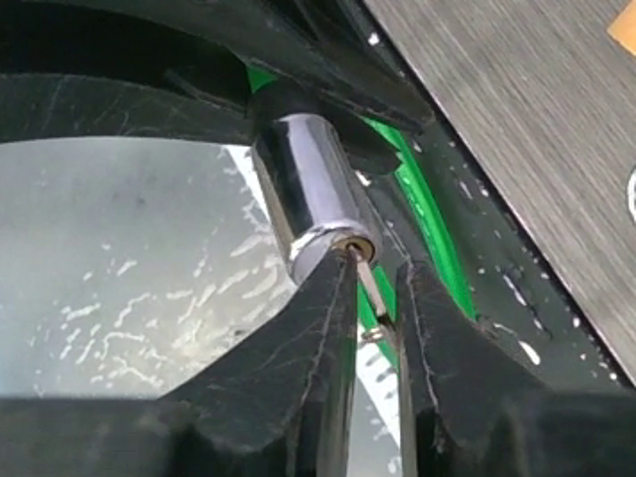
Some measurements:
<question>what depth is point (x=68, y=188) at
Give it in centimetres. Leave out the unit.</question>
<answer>59.9</answer>
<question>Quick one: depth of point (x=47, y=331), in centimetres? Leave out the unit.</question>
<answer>61.3</answer>
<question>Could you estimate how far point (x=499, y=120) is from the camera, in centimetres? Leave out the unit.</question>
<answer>39.9</answer>
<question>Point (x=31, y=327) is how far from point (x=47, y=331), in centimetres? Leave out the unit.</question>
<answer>2.0</answer>
